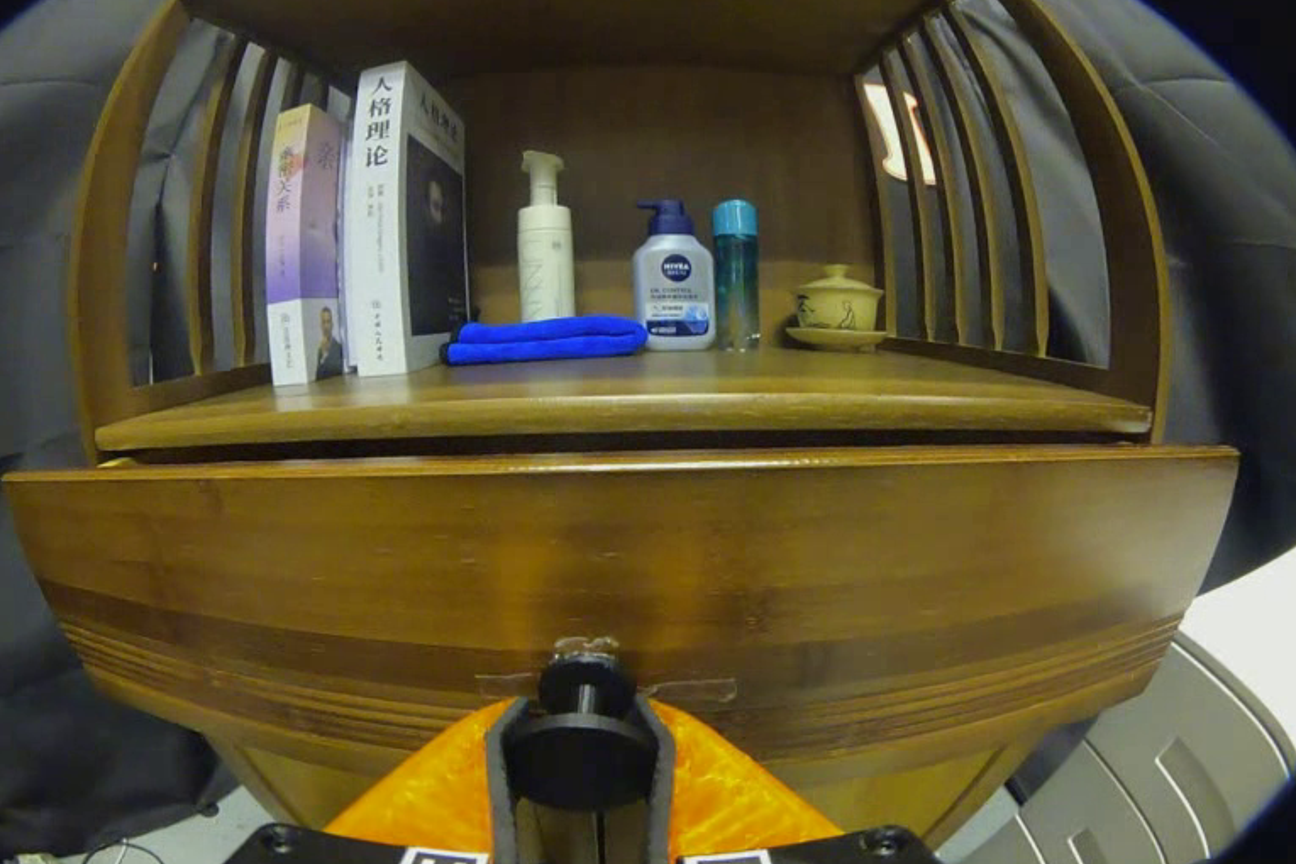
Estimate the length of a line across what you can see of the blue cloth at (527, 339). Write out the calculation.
Actual size ≈ 13.3 cm
Edge pixels: (447, 344), (646, 333)
Apparent size = sqrt((646 - 447)^2 + (344 - 333)^2) = 199 px
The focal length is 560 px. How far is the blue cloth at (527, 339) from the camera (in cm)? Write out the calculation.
Depth = focal length * actual size / apparent size = 560 * 13.3 / 199 = 37.4 cm
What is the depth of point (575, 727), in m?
0.11
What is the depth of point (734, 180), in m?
0.45
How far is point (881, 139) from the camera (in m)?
0.39
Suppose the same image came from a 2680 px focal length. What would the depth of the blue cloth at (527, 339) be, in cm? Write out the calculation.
Depth = focal length * actual size / apparent size = 2680 * 13.3 / 199 = 179.1 cm
